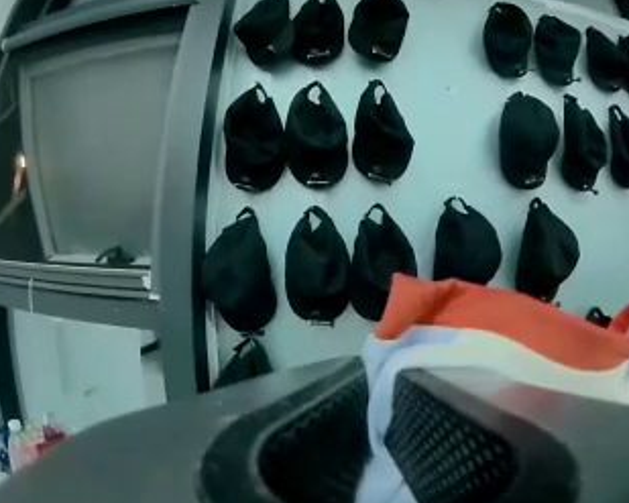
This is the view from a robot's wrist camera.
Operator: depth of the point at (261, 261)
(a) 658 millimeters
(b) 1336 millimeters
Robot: (a)
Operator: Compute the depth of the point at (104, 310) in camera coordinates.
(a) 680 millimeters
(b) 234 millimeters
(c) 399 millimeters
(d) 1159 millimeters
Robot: (a)
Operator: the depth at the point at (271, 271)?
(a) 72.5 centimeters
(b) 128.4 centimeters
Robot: (a)
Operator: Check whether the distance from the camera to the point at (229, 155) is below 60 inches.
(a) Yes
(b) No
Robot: (a)
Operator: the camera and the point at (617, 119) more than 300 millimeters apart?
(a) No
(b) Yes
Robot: (b)
